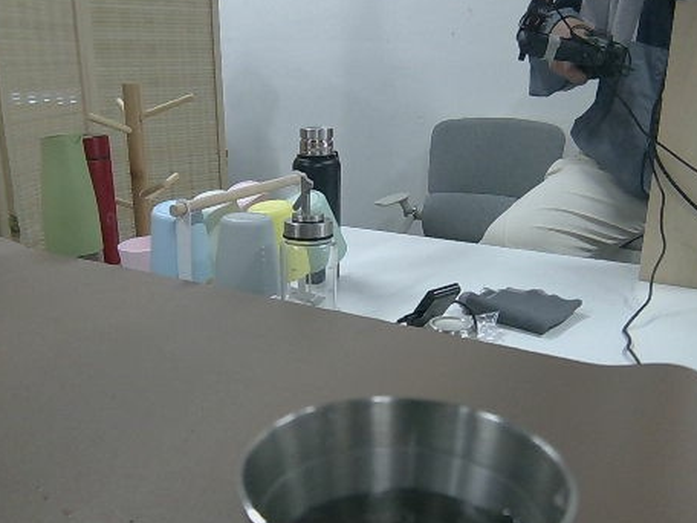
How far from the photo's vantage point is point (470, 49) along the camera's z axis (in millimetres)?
2443

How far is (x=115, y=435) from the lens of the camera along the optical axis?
0.430m

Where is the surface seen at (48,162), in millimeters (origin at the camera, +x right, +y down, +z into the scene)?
(-364, -119, 859)

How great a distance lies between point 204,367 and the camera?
0.526m

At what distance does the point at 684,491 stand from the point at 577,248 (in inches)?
39.17

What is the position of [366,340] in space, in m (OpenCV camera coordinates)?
(0.014, 0.065, 0.580)

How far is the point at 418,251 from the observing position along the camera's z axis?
49.16 inches

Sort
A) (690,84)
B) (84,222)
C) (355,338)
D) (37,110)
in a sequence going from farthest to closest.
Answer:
(37,110) > (690,84) > (84,222) > (355,338)

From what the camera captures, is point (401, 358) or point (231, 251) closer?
point (401, 358)

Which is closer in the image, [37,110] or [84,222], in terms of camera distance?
[84,222]

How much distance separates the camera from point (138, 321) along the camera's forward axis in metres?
0.621

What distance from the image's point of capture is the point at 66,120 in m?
1.654

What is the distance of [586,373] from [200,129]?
1.672 m

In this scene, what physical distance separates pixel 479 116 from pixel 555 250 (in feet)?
3.734

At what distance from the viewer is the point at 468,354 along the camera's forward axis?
0.554 metres

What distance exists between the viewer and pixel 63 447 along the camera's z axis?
0.416m

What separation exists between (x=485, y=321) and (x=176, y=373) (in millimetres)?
482

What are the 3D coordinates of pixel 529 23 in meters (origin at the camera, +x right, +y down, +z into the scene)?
(0.302, -0.396, 1.220)

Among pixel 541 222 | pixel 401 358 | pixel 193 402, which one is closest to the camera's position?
pixel 193 402

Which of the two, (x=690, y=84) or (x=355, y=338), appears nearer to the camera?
(x=355, y=338)

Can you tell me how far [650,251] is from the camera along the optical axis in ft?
3.496

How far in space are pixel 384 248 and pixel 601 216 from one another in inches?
17.06

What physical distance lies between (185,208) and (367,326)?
26.7 centimetres
